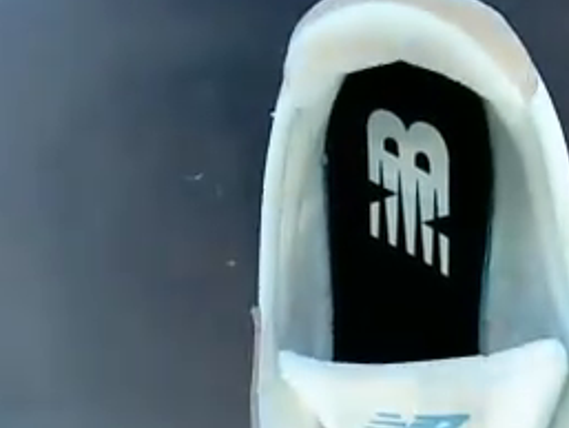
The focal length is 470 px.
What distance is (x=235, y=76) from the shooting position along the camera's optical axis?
8.82 inches

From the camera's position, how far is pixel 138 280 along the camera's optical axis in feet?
0.842

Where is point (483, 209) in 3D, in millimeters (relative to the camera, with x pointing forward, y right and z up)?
(151, 68, 3)

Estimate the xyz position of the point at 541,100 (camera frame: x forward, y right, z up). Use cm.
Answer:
(9.5, 5.7, 2.9)

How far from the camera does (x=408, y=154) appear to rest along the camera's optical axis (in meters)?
0.158

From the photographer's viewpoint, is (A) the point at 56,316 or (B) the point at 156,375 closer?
(B) the point at 156,375

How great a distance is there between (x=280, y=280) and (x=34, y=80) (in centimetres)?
25.0

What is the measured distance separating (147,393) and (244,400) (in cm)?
6.9

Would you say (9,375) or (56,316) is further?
(9,375)

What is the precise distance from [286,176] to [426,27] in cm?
5.9

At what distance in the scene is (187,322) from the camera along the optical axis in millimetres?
247

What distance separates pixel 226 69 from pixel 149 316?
139 millimetres

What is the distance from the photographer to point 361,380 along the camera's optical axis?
0.361 feet

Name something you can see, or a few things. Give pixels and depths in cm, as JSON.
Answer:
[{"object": "raised tongue", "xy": [417, 424], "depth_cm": 10.7}, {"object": "black insole", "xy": [406, 202], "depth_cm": 16.1}]

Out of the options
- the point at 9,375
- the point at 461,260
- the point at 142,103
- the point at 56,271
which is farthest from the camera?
the point at 9,375

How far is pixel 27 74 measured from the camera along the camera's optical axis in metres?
0.279

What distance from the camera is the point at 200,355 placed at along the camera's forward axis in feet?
0.809

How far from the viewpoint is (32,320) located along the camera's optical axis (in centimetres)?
29.8
